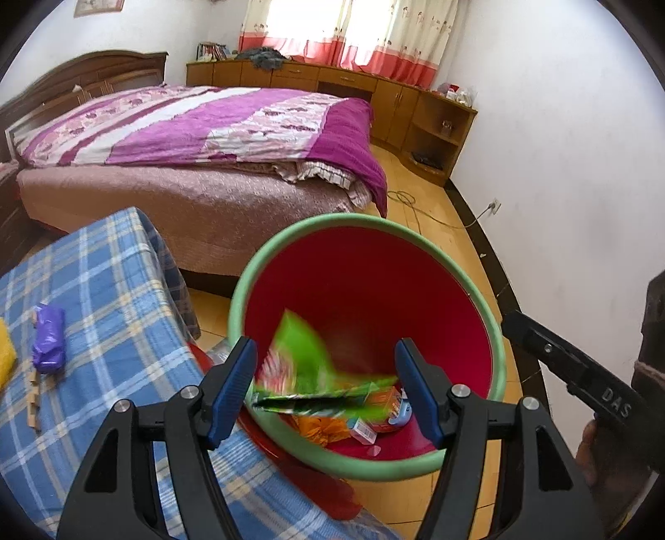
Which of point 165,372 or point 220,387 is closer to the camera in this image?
point 220,387

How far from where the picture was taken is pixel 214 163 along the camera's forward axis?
1.835 ft

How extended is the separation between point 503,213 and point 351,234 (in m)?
1.408

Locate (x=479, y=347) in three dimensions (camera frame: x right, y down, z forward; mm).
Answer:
(148, 71, 213)

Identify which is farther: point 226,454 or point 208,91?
point 208,91

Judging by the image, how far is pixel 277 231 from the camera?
58.7 cm

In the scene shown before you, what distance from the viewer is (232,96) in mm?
1243

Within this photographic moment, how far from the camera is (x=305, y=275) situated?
0.268 m

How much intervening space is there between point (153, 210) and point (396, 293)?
65.1 cm

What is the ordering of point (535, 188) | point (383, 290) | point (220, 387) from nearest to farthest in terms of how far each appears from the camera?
point (220, 387)
point (383, 290)
point (535, 188)

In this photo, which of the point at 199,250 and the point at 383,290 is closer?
the point at 383,290

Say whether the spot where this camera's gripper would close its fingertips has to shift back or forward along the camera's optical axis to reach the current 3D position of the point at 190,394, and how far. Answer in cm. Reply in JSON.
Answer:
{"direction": "back", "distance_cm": 6.3}

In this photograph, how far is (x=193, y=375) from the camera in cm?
15.8

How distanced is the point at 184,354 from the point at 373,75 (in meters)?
2.917

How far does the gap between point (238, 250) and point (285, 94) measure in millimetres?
1378

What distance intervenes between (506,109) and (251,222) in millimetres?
1780

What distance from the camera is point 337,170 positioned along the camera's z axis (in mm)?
538

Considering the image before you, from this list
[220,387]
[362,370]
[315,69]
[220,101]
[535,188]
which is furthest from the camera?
[315,69]

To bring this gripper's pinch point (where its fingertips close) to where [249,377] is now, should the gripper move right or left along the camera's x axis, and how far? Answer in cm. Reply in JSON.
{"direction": "left", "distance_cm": 3.4}

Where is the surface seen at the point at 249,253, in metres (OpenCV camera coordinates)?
(-0.205, -0.055, 0.632)

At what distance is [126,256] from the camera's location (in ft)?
0.716

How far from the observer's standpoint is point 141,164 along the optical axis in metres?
0.553

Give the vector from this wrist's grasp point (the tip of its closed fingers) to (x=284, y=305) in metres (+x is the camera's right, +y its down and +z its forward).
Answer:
(-0.047, -0.004, 0.129)

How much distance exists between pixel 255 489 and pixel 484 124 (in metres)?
2.197

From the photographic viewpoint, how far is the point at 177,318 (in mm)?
199

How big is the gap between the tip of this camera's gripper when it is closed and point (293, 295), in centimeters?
14.4

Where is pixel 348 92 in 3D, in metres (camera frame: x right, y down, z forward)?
(0.197, -1.963, 2.228)
